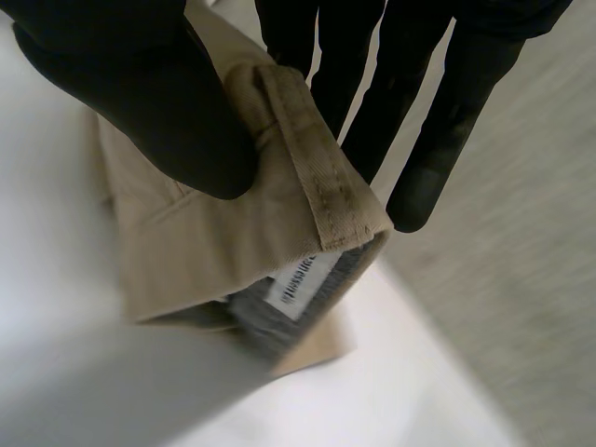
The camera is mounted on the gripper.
| the surface at (129, 388) depth estimate | 8.4 inches |
| the surface at (548, 201) depth estimate | 22.9 inches |
| the surface at (578, 31) depth estimate | 22.1 inches |
